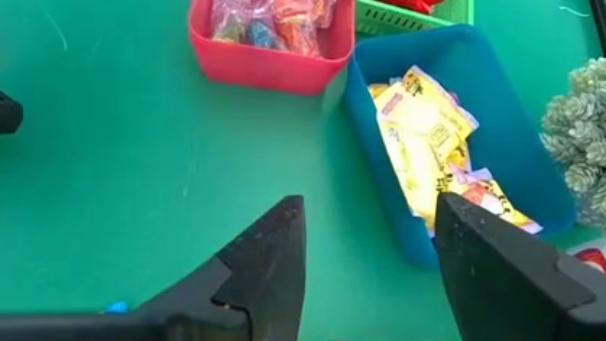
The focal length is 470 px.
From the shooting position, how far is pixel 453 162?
1.286 feet

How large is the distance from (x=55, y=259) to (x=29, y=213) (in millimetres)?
39

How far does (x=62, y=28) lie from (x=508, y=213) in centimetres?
39.5

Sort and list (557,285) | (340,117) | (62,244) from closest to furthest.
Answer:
1. (557,285)
2. (62,244)
3. (340,117)

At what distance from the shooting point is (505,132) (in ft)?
1.276

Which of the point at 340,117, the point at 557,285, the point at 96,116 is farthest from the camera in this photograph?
the point at 340,117

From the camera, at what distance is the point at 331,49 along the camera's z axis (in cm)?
40.3

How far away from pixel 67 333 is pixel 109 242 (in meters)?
0.330

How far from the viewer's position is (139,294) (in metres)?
0.332

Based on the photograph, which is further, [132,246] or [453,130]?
[453,130]

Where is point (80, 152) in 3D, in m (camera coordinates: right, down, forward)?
(-0.167, -0.014, 0.360)

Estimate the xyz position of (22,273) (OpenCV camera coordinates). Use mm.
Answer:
(-187, 68, 324)

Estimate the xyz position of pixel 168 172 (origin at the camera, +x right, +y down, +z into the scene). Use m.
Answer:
(-0.103, 0.001, 0.367)

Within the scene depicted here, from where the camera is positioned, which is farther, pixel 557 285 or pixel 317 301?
pixel 317 301

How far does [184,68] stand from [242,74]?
5.5cm

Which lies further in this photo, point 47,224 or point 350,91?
point 350,91

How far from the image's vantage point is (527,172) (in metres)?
0.377

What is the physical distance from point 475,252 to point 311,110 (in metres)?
0.334

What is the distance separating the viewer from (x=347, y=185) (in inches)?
15.35

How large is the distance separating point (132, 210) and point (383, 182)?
0.619 ft

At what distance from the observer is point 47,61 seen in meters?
0.382

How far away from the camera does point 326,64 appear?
35.4 centimetres

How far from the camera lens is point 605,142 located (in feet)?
1.082
